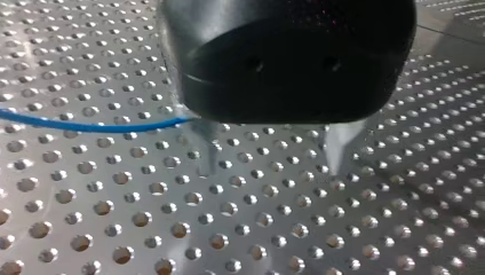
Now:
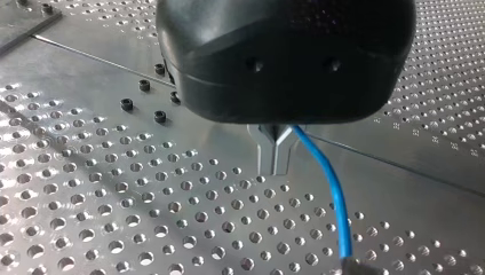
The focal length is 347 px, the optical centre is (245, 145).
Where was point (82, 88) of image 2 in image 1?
out of view
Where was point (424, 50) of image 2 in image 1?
out of view
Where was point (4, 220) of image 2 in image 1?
out of view
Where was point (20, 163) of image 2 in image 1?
out of view
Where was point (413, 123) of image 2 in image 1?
out of view
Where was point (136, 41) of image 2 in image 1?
out of view
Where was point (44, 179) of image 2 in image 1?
out of view
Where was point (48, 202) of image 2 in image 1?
out of view
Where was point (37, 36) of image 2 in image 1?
out of view
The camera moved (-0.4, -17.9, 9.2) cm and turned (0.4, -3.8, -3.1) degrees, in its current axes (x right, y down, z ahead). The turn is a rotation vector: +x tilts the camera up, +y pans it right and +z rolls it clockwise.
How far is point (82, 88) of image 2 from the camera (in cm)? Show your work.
Same point in image 1: out of view, so can't triangulate
Depth: about 30.5 cm
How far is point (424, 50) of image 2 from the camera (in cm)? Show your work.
Same point in image 1: out of view, so can't triangulate
Depth: about 47.7 cm
